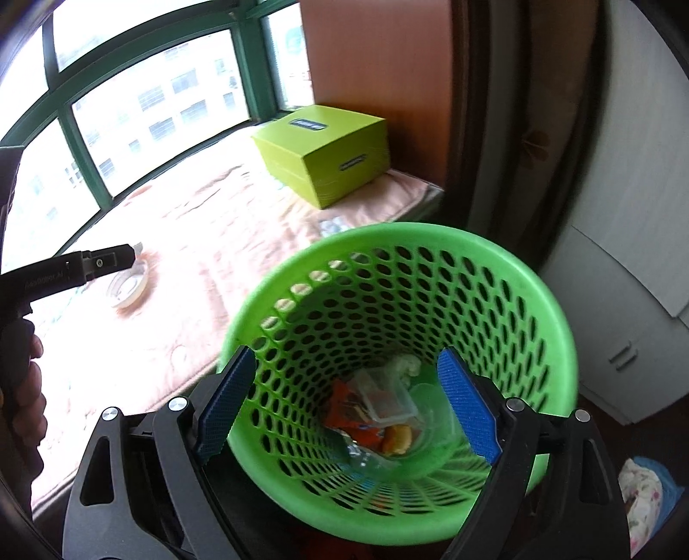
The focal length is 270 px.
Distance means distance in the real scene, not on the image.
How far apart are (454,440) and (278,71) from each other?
1151 mm

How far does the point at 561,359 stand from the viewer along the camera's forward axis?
0.136 m

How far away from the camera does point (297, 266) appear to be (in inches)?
10.05

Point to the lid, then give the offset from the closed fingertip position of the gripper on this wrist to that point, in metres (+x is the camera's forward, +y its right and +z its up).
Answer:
(127, 282), offset (0.197, -0.362, 0.029)

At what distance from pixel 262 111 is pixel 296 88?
0.189 meters

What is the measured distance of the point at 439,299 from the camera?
29.8 centimetres

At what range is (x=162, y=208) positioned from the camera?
47.2 cm

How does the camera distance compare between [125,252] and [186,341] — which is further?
[186,341]

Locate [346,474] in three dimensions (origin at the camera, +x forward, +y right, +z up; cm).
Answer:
(24.0, -0.1, -22.2)

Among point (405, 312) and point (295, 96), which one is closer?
point (405, 312)

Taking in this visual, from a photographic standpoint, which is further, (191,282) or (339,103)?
(339,103)

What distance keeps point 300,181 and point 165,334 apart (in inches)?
10.63

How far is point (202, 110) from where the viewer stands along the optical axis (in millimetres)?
663

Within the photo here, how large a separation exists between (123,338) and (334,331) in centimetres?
29.4

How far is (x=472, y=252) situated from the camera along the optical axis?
236 millimetres

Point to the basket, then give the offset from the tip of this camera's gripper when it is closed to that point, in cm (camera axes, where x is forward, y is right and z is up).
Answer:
(430, 233), offset (12.5, 8.3, 8.1)

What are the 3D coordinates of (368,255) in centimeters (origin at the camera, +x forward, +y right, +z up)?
(28.0, 2.3, 2.4)

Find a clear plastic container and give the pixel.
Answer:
(383,399)

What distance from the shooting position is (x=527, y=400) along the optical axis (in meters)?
0.162

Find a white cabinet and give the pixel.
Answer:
[624, 302]

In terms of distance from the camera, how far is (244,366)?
0.328 feet

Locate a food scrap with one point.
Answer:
[398, 437]

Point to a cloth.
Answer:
(646, 487)
